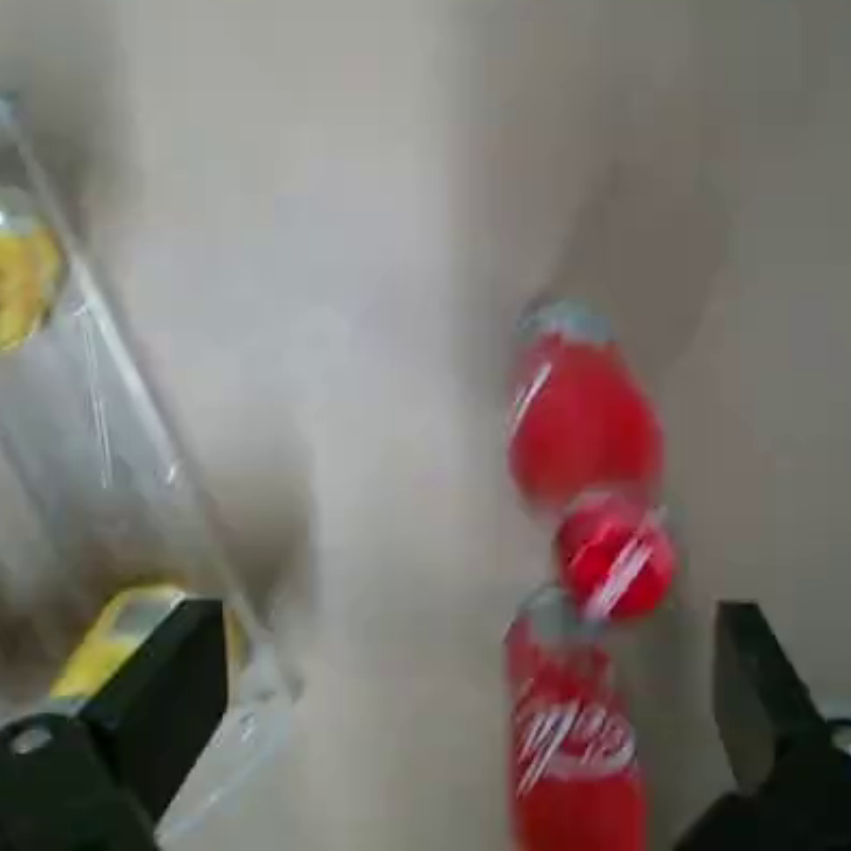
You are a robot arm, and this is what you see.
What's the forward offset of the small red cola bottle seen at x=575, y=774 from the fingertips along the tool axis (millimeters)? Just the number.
131
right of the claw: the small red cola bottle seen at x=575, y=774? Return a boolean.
true
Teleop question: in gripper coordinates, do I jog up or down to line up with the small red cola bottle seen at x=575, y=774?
down
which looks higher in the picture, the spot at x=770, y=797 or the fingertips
the fingertips
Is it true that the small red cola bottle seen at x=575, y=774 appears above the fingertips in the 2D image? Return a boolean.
false
